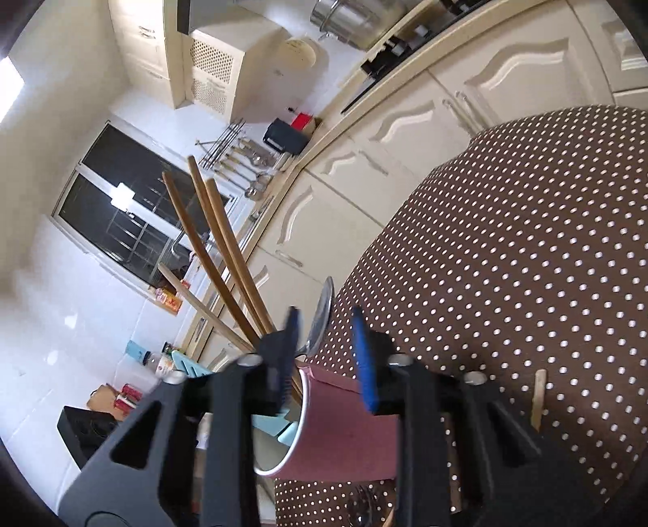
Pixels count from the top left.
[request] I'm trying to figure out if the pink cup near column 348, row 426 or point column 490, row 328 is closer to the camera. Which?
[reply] pink cup near column 348, row 426
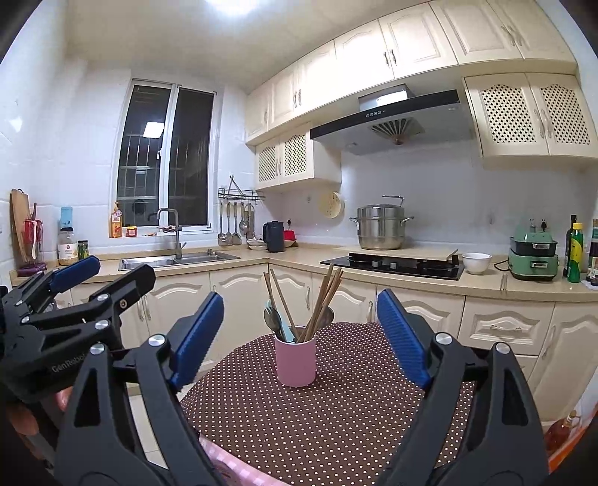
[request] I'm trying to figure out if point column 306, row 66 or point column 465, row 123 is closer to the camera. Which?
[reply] point column 465, row 123
